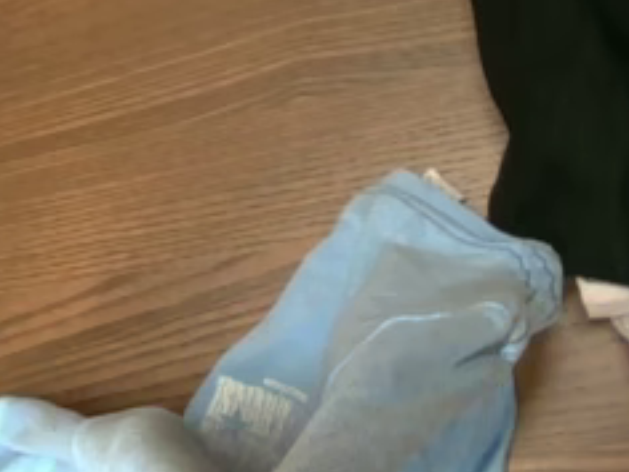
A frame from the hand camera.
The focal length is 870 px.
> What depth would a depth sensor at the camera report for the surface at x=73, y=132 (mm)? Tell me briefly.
I'd estimate 514 mm.
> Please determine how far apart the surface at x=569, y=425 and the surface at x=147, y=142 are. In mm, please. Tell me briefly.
Around 273 mm.
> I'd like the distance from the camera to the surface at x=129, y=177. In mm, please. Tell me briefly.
501 mm from the camera.
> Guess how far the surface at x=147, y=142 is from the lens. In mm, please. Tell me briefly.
501 mm or so.
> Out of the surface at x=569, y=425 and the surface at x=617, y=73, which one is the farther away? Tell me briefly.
My answer is the surface at x=569, y=425.
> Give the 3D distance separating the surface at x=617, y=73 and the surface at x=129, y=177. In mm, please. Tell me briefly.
272 mm
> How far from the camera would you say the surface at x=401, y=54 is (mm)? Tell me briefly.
Its depth is about 471 mm.
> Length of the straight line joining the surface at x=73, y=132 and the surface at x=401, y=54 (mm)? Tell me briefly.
Roughly 199 mm in a straight line.
